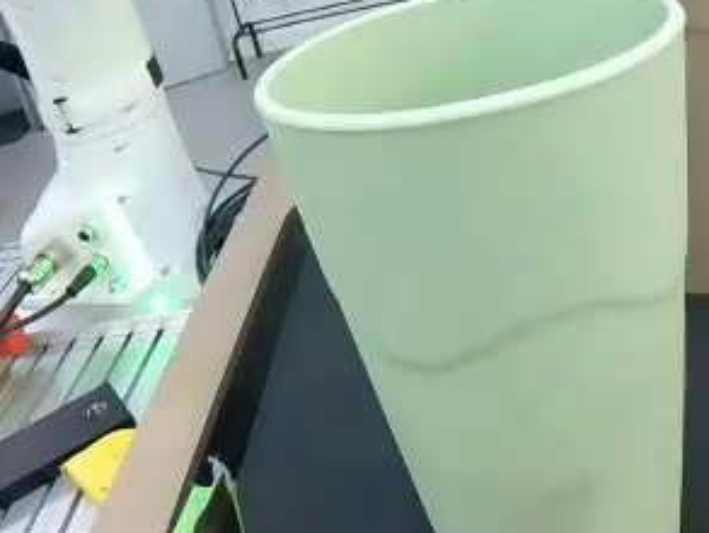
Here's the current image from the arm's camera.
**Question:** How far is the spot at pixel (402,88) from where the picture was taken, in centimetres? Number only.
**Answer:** 20.7

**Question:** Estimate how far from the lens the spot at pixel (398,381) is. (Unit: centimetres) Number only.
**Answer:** 18.0

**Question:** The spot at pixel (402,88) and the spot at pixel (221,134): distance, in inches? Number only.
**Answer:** 124.8

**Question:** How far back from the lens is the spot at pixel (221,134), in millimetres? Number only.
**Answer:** 3301

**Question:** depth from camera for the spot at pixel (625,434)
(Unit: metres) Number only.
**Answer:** 0.179

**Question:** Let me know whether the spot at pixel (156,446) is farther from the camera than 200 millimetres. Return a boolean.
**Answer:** true

